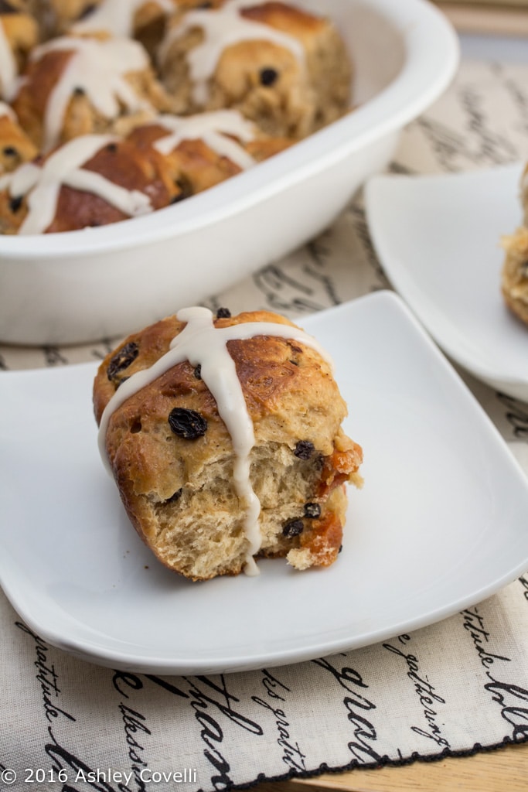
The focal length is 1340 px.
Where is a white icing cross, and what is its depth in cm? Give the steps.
Location: (223, 390)
Edges: (196, 307), (253, 573)
Span in the image = √((253 - 196)² + (573 - 307)²) = 272 px
Real span ≈ 6.8 cm
Depth = focal length × real span / span in the image = 1340 × 6.8 / 272 = 33.5 cm
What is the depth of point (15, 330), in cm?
42.6
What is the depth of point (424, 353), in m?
0.391
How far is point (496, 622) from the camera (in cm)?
33.9
